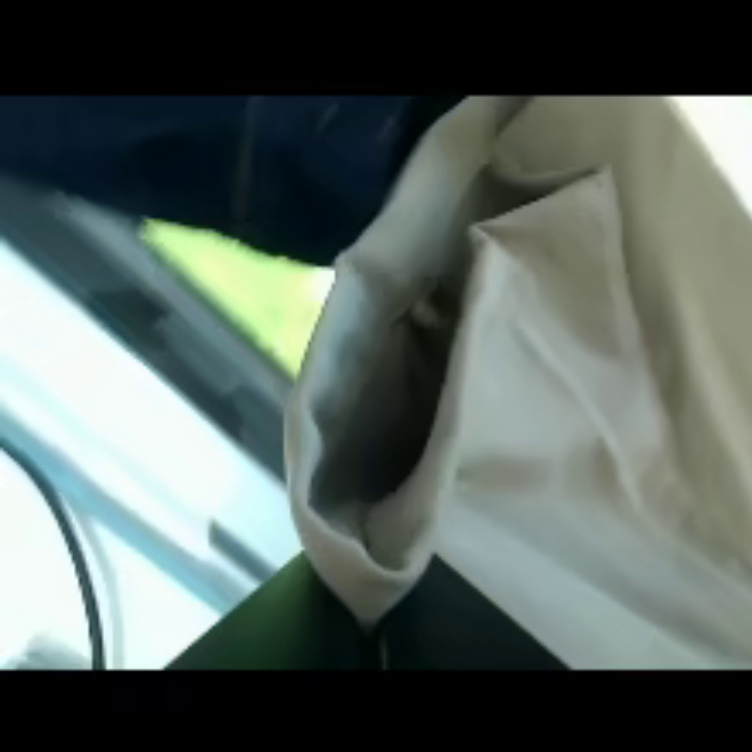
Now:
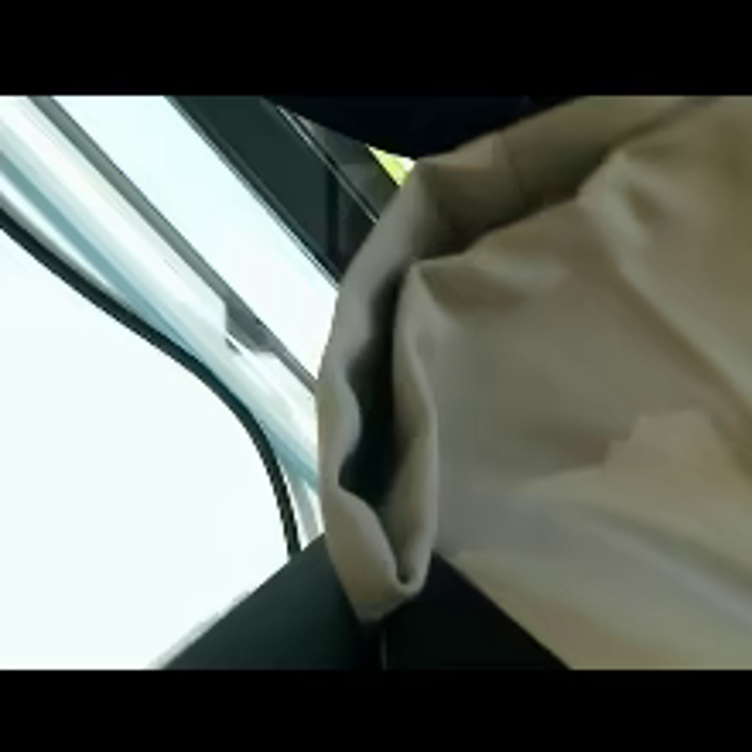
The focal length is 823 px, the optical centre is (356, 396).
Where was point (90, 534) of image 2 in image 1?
out of view
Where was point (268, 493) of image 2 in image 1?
[60, 537]
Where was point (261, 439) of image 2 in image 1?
[48, 486]
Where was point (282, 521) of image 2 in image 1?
[75, 561]
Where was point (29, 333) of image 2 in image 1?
out of view
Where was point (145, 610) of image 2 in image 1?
out of view
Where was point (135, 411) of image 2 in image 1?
out of view
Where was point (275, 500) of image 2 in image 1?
[67, 542]
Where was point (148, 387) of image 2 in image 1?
out of view
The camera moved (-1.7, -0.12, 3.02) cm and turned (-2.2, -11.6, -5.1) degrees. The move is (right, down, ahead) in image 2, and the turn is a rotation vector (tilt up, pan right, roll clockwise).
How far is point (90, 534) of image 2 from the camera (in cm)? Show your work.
In image 1: out of view, so can't triangulate
Depth by eye ≈ 27.0 cm
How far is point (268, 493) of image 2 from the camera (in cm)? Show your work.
In image 1: (60, 537)
Lens distortion: small
With the camera's turn undone = (60, 537) rotated by (2.2, 11.6, 5.1) degrees = (229, 480)
Shift in x = 229 − 268 = -39 px
Pixels from centre = 229 − 356 = -127 px
Depth = (focal length × move right − pixels from centre × move ahead) / shift = (823 × (-1.7) − (-127) × 3.02) / (-39) = (-1399.1 − (-383.54)) / (-39) = -1015.56 / (-39) = 26.0 cm
